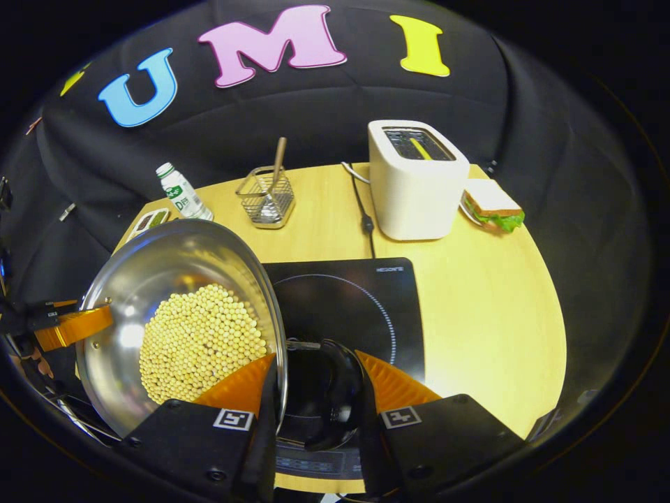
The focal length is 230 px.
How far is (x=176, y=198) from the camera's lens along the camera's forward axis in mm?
375

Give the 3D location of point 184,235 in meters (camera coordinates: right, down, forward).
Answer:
(-0.138, -0.018, 0.173)

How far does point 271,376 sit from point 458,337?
0.26 metres

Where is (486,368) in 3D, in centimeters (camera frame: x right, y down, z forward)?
(20.9, 17.2, 20.9)

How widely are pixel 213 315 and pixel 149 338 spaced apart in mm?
102

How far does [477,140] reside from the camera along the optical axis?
57.3cm

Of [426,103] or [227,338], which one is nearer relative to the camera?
[227,338]

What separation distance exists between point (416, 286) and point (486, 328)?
13.6 cm

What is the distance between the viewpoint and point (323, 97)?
0.48 metres

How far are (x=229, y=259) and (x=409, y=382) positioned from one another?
163 millimetres

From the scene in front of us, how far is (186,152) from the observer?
0.57 metres

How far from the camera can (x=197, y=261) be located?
0.19 m

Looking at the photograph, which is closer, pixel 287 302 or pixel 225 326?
pixel 225 326

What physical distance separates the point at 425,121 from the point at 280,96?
430mm

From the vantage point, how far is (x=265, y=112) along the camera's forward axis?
509 millimetres

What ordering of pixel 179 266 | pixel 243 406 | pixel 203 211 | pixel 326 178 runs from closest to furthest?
pixel 243 406
pixel 179 266
pixel 203 211
pixel 326 178

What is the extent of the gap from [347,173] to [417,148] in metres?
0.25

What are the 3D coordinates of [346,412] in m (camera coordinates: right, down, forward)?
(0.008, 0.088, 0.082)

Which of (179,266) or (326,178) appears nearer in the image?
(179,266)

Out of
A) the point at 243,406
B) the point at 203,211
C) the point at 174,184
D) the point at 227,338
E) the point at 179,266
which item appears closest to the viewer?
the point at 243,406

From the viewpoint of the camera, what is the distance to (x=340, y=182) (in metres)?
0.51

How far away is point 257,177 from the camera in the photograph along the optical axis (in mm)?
447

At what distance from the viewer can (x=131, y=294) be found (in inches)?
6.83
